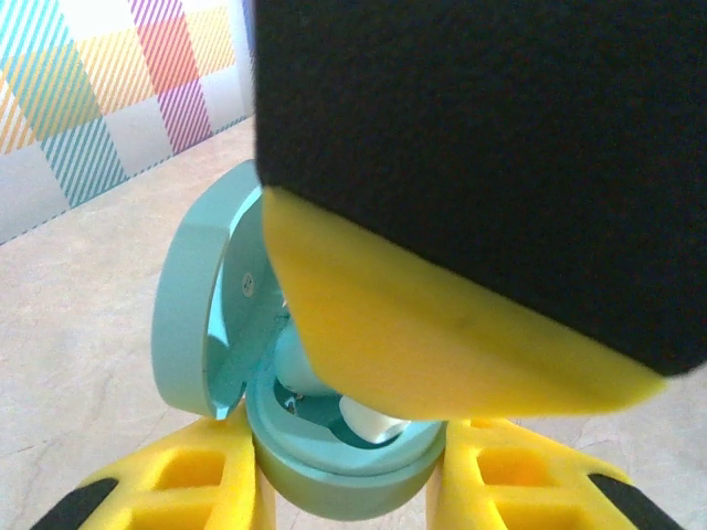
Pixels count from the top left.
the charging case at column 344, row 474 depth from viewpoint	0.07 m.
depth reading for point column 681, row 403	0.31 m.
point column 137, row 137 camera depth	0.61 m.
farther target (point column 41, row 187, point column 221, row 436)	Point column 41, row 187.
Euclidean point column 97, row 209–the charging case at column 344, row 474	0.56 m.
